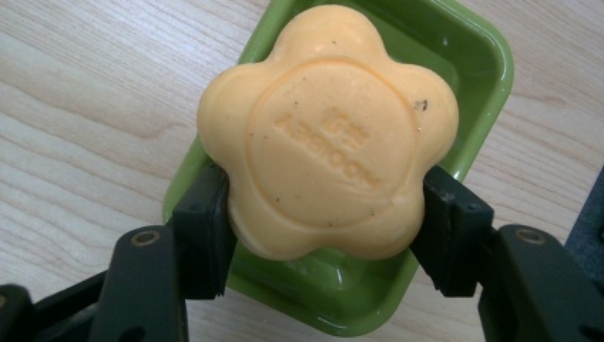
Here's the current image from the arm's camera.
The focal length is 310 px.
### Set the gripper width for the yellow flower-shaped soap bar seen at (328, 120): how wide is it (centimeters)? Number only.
6.2

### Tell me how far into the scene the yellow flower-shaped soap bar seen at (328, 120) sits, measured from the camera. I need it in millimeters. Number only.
70

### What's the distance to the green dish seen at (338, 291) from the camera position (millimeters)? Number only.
134

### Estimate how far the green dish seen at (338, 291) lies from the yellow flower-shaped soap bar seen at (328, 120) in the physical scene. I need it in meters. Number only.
0.091

